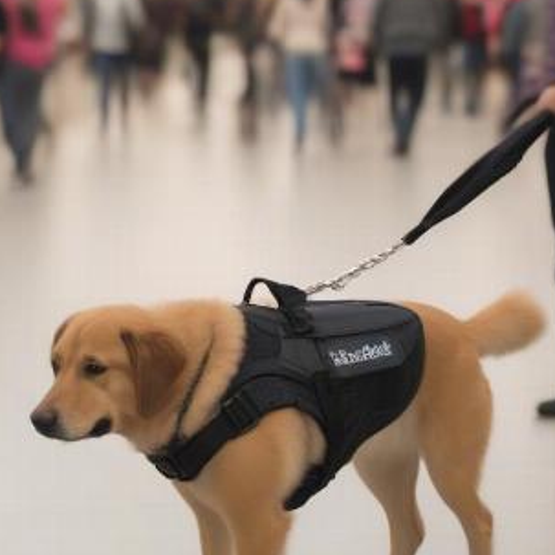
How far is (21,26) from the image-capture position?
43.9ft

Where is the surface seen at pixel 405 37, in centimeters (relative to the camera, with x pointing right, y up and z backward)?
(108, 202, -1511)

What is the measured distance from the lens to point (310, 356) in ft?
11.5

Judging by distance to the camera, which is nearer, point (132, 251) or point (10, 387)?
point (10, 387)

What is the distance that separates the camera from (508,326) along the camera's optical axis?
4.03 metres

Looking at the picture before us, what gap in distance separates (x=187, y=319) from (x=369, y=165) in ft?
35.7

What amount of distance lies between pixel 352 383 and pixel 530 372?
3198mm

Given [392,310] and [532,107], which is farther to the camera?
[532,107]

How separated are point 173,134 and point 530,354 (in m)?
11.0

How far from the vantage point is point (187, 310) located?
3427mm

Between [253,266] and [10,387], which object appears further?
[253,266]

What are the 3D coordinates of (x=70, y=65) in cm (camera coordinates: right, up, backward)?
(-351, 360, -3033)

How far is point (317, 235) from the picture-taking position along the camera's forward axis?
33.2 feet

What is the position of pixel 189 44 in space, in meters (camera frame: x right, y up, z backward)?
(-1.05, 2.77, -21.36)

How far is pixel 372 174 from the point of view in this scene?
13487mm

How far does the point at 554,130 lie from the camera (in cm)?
589

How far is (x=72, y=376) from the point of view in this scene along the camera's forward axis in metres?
3.22

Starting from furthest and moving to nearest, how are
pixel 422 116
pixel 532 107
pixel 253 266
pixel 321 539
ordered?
pixel 422 116 > pixel 253 266 > pixel 532 107 > pixel 321 539

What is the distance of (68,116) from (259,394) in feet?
55.7

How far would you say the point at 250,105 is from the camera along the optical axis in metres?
18.1

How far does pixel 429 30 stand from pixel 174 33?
12.6m

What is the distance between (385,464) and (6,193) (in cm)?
856

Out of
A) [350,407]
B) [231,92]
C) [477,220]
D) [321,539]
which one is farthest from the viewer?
[231,92]
